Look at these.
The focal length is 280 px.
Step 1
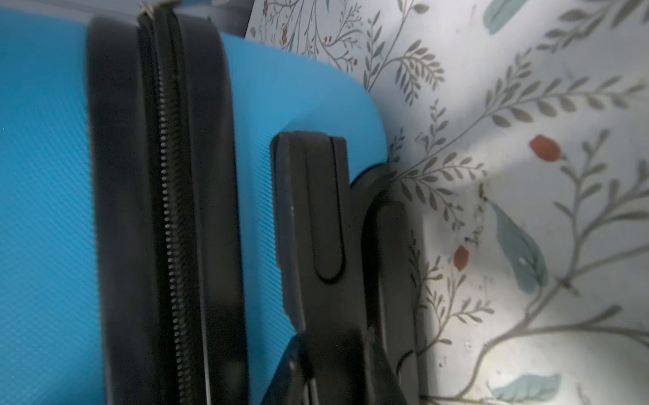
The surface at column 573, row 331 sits 8.2 centimetres from the camera.
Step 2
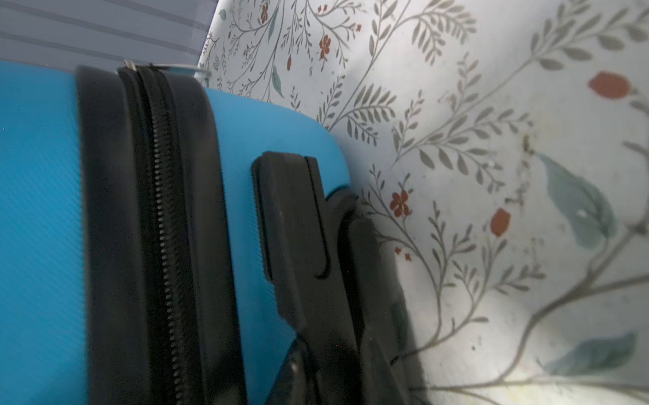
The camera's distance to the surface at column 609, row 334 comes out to 8.1 centimetres.
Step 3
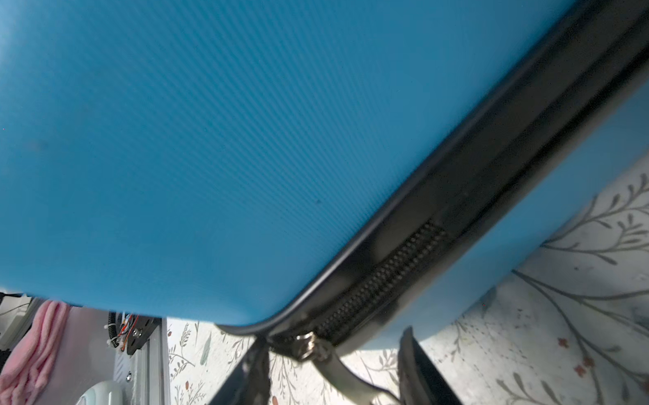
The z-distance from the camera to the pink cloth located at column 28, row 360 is 62.8 centimetres.
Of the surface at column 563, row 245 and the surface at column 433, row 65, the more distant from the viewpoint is the surface at column 563, row 245.
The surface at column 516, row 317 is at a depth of 13.9 centimetres.
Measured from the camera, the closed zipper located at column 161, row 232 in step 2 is 8.0 centimetres away.
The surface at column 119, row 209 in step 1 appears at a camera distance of 7.5 centimetres.
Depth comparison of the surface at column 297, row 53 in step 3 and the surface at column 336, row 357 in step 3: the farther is the surface at column 336, row 357 in step 3.
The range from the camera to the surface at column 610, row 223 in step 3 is 12.9 centimetres.
